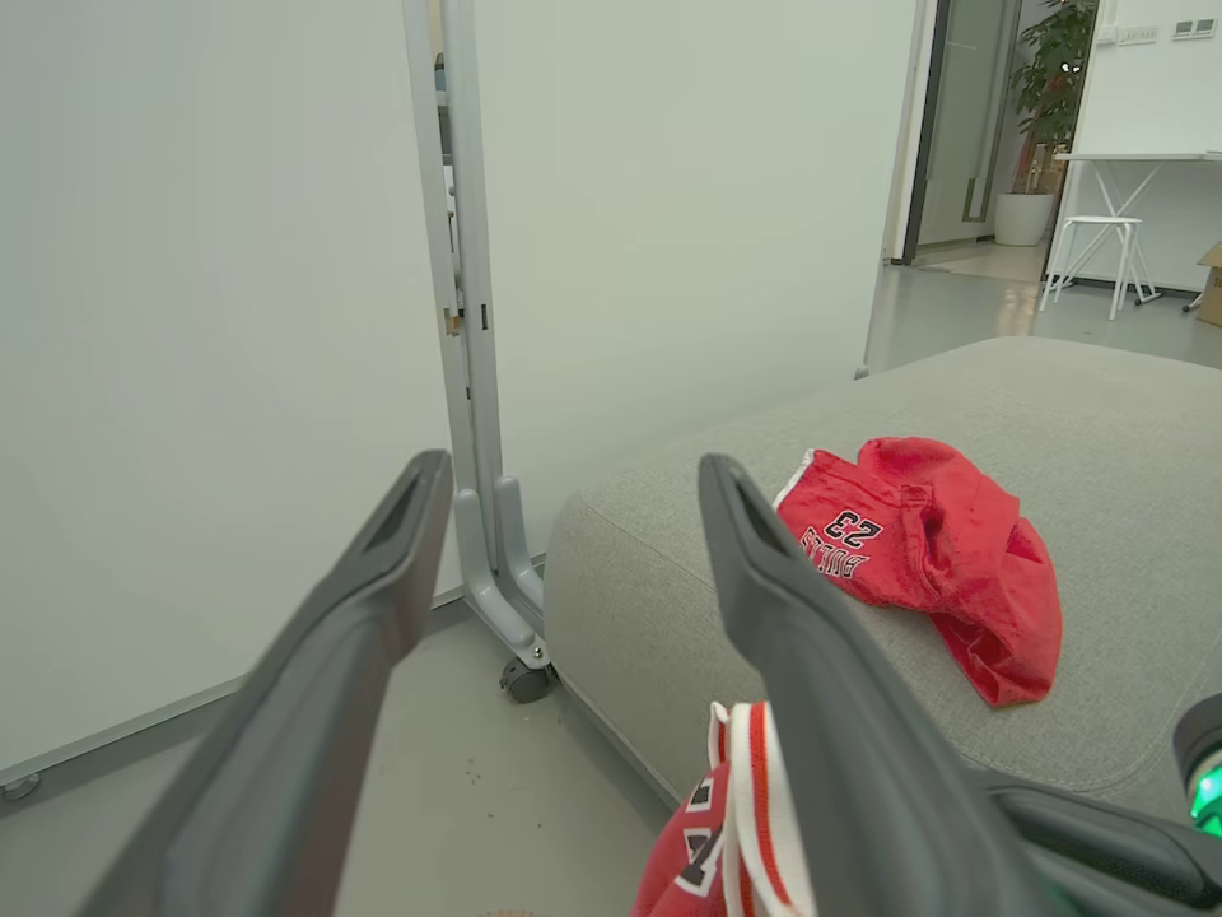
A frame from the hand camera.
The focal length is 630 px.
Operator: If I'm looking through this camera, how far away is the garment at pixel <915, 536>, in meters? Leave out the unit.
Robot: 0.445
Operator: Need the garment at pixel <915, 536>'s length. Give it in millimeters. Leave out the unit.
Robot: 228
